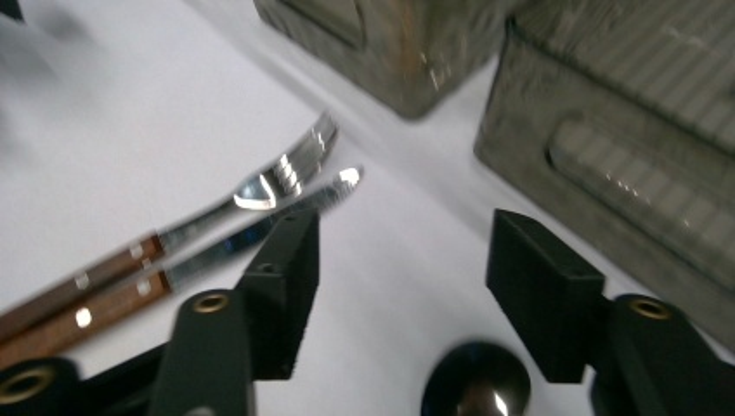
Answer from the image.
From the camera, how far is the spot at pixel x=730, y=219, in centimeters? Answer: 15.5cm.
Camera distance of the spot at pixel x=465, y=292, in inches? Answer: 6.5in.
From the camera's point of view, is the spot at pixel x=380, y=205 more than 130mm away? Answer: Yes.
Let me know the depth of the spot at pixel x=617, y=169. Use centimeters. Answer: 18.1cm.
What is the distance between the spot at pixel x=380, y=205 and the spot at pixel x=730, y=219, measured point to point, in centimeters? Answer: 14.8cm.
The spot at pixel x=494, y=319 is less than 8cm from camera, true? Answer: No.
